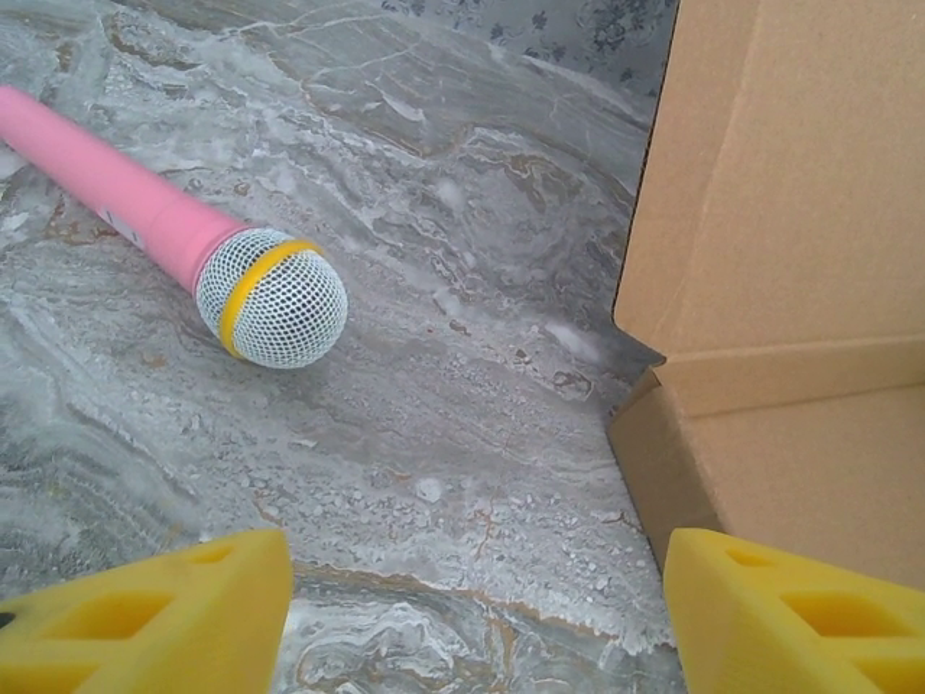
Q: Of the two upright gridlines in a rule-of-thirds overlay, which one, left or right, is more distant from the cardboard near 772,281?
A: Left
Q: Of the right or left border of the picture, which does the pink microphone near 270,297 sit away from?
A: Right
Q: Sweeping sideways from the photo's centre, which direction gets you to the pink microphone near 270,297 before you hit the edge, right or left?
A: Left
